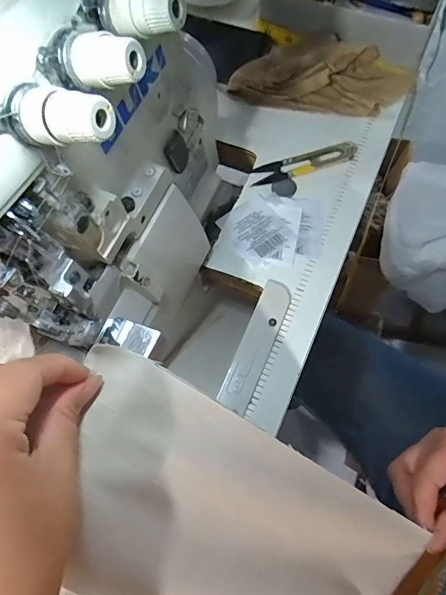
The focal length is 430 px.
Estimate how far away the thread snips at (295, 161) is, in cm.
40.5
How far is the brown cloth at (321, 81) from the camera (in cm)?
42.5
